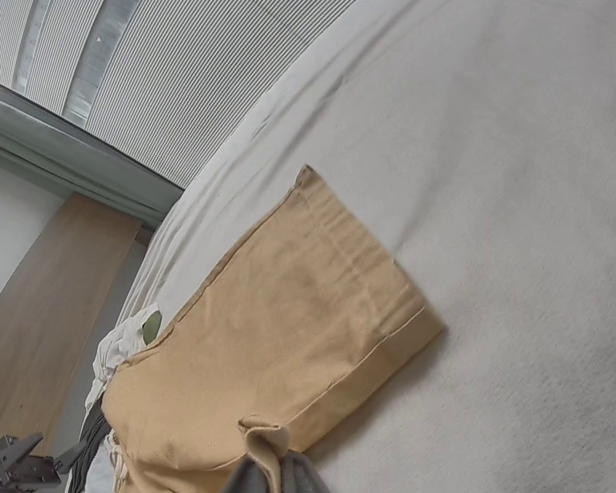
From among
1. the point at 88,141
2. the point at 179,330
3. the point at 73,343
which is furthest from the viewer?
the point at 88,141

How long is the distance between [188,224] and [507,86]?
729 mm

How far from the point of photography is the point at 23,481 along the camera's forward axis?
197 millimetres

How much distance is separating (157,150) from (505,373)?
4.761ft

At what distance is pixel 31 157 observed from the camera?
3.229 ft

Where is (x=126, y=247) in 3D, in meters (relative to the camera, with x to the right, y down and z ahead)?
(-0.844, -0.020, 1.233)

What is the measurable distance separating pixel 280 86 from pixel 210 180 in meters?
0.33

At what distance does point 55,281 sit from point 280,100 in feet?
3.49

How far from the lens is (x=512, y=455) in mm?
70

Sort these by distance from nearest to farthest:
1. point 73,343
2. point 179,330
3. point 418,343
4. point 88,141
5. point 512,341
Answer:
point 512,341 < point 418,343 < point 179,330 < point 73,343 < point 88,141

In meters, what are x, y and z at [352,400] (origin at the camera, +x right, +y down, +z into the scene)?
(0.022, 0.069, 0.123)

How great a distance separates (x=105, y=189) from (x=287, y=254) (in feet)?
4.37

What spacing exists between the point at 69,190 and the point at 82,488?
1344 millimetres

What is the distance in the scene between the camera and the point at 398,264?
15.8 cm

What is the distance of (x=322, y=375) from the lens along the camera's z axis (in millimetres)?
130

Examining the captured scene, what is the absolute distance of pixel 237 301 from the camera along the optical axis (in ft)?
0.91

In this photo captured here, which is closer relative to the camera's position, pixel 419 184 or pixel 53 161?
pixel 419 184

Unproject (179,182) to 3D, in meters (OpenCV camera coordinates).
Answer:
(-0.607, -0.324, 1.335)

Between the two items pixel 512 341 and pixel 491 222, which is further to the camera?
pixel 491 222

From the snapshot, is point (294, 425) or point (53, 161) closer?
point (294, 425)

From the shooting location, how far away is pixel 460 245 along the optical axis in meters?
0.13

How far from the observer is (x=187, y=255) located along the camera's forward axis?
1.836 ft

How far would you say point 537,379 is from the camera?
7.9 cm
